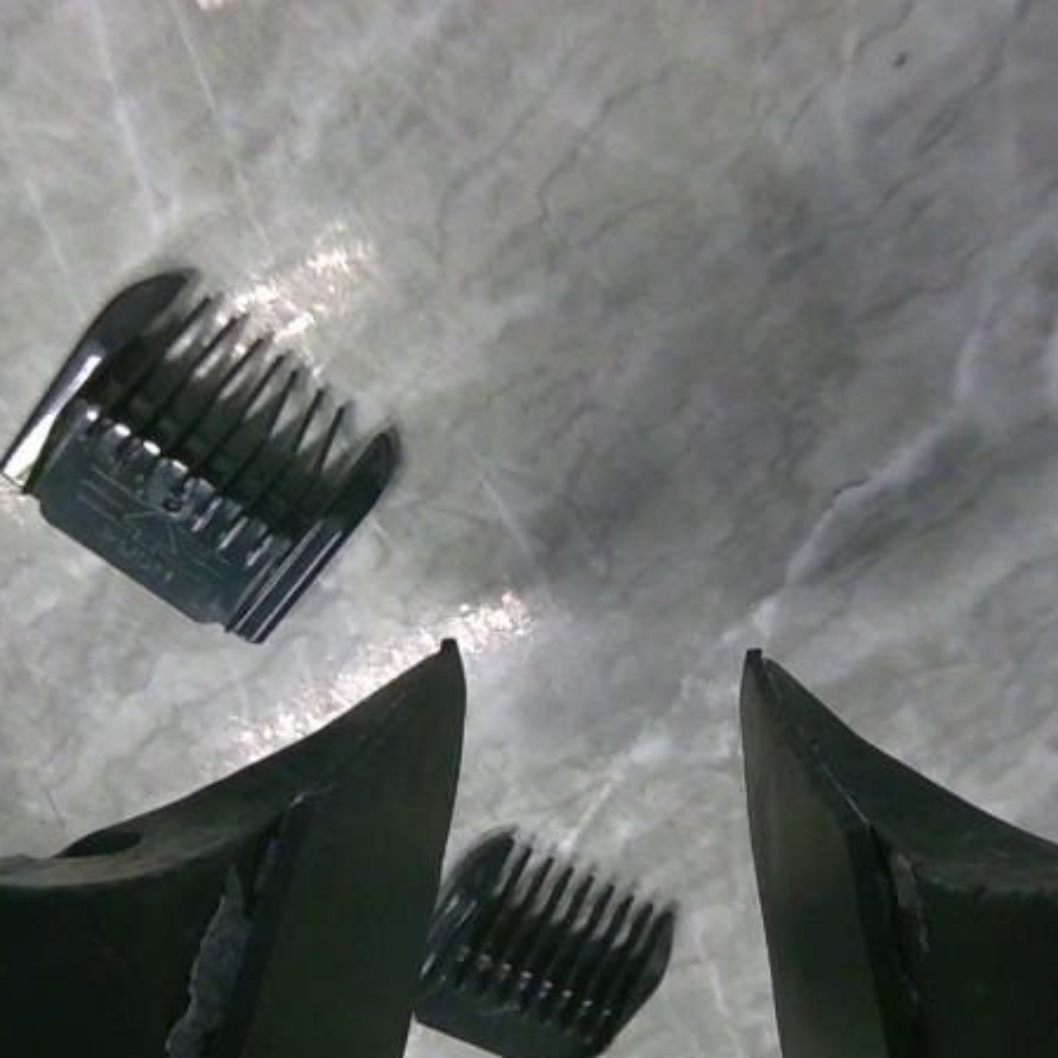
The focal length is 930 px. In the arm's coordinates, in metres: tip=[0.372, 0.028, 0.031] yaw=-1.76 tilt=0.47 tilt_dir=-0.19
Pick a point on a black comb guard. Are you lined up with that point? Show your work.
Black comb guard: at (182, 446)
Where the gripper would land: (604, 619)
Error right in the picture ≈ -0.066 m
Error up in the picture ≈ 0.035 m
Picture right, in the arm's axes = (cos(yaw), sin(yaw)) = (cos(-1.76), sin(-1.76)) = (-0.188, -0.982)
Picture up, in the arm's axes = (-sin(yaw), cos(yaw)) = (0.982, -0.188)
Move = error right · picture right + error up · picture up = -0.066 · (-0.188, -0.982) + 0.035 · (0.982, -0.188) = (0.047, 0.058) m
Goal = tip + move = (0.372, 0.028) + (0.047, 0.058) = (0.419, 0.086) m
Length of the move = √(0.047² + 0.058²) = 0.075 m
Lined up (within 0.02 m)? 0.075 ≥ 0.02, so no
